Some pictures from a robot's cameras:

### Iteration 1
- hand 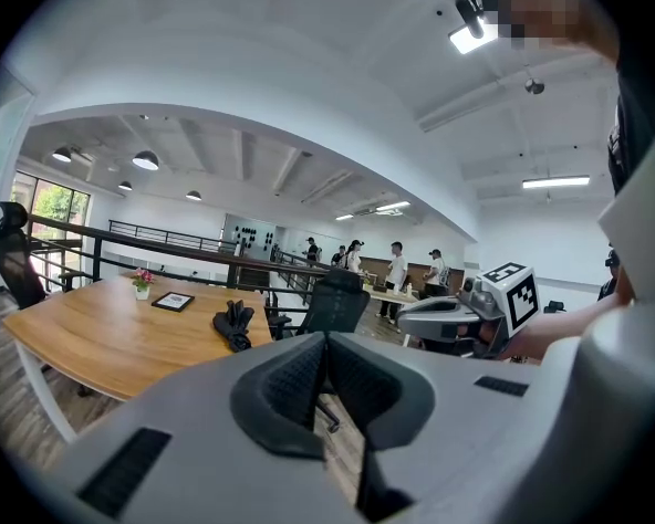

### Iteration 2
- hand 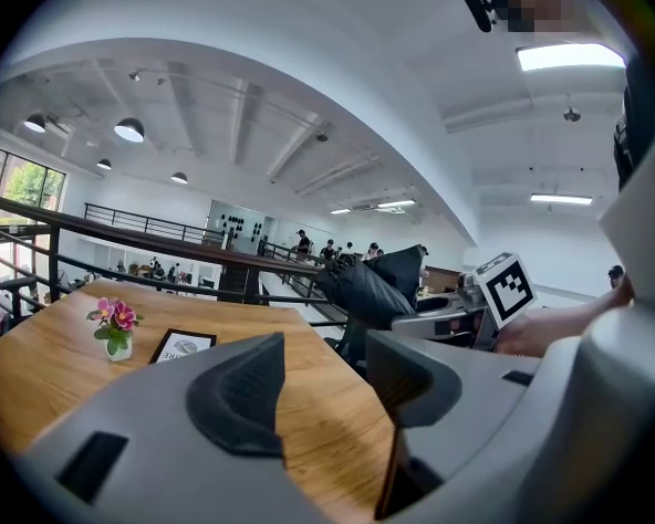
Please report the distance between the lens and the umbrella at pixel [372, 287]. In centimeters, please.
Looks like 24 centimeters.

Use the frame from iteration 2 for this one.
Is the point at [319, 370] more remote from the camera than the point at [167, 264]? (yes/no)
No.

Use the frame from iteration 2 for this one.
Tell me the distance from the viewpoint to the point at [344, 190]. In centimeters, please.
Depth: 503 centimeters.

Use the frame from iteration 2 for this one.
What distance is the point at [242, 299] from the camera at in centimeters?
Roughly 86 centimeters.

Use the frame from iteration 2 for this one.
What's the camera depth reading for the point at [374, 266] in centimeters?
Looks like 28 centimeters.

